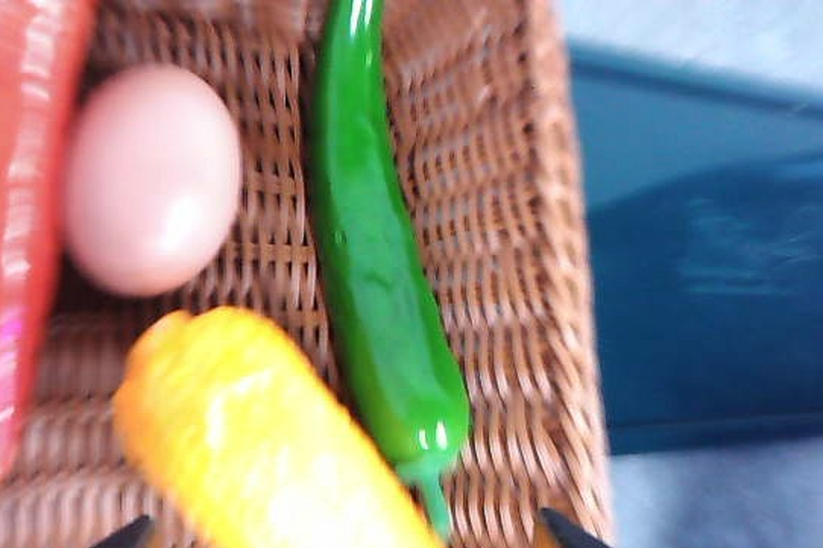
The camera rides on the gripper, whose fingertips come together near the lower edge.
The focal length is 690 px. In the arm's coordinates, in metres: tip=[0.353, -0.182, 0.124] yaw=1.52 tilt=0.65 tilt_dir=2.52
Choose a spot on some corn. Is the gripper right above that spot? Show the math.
Corn: at (307, 510)
Spot straight below the gripper: (288, 521)
Offset right in the picture ≈ 0.005 m
Offset up in the picture ≈ 0.002 m
Picture right, in the arm's axes = (cos(yaw), sin(yaw)) = (cos(1.52), sin(1.52)) = (0.051, 0.999)
Picture up, in the arm's axes = (-sin(yaw), cos(yaw)) = (-0.999, 0.051)
Move = offset right * picture right + offset up * picture up = 0.005 * (0.051, 0.999) + 0.002 * (-0.999, 0.051) = (-0.002, 0.005) m
Goal = tip + move = (0.353, -0.182) + (-0.002, 0.005) = (0.351, -0.177) m
Distance to move = sqrt((-0.002)^2 + 0.005^2) = 0.005 m
Lined up (within 0.02 m)? 0.005 < 0.02, so yes
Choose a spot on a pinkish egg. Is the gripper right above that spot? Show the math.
Pinkish egg: at (151, 176)
Spot straight below the gripper: (288, 521)
Offset right in the picture ≈ -0.033 m
Offset up in the picture ≈ 0.079 m
Picture right, in the arm's axes = (cos(yaw), sin(yaw)) = (cos(1.52), sin(1.52)) = (0.051, 0.999)
Picture up, in the arm's axes = (-sin(yaw), cos(yaw)) = (-0.999, 0.051)
Move = offset right * picture right + offset up * picture up = -0.033 * (0.051, 0.999) + 0.079 * (-0.999, 0.051) = (-0.081, -0.029) m
Goal = tip + move = (0.353, -0.182) + (-0.081, -0.029) = (0.272, -0.211) m
Distance to move = sqrt((-0.081)^2 + (-0.029)^2) = 0.086 m
Lined up (within 0.02 m)? 0.086 >= 0.02, so no
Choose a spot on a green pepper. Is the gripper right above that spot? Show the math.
Green pepper: at (384, 290)
Spot straight below the gripper: (288, 521)
Offset right in the picture ≈ 0.032 m
Offset up in the picture ≈ 0.062 m
Picture right, in the arm's axes = (cos(yaw), sin(yaw)) = (cos(1.52), sin(1.52)) = (0.051, 0.999)
Picture up, in the arm's axes = (-sin(yaw), cos(yaw)) = (-0.999, 0.051)
Move = offset right * picture right + offset up * picture up = 0.032 * (0.051, 0.999) + 0.062 * (-0.999, 0.051) = (-0.060, 0.035) m
Goal = tip + move = (0.353, -0.182) + (-0.060, 0.035) = (0.293, -0.147) m
Distance to move = sqrt((-0.060)^2 + 0.035^2) = 0.069 m
Lined up (within 0.02 m)? 0.069 >= 0.02, so no
